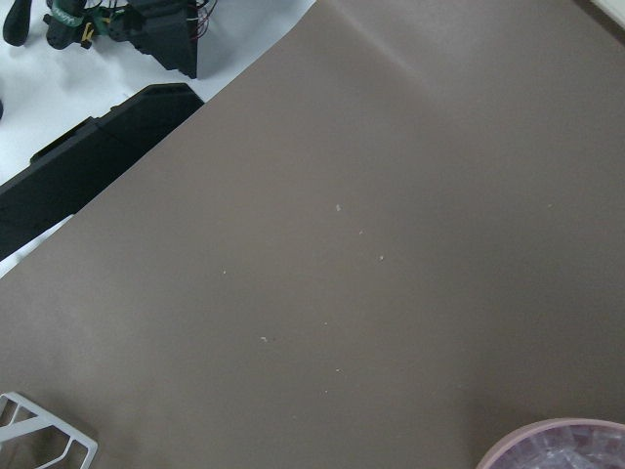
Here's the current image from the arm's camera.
Find the distance between the surface at (195,136) and the surface at (144,393). Roughly 298 millimeters
Tell me the distance from the viewpoint to the surface at (387,141). Roughly 495 millimeters
Please report the distance between the lens and the surface at (176,96). Roughly 528 millimeters
In this image, is the surface at (335,181) over 1000 millimeters away from the camera? Reply YES or NO. NO
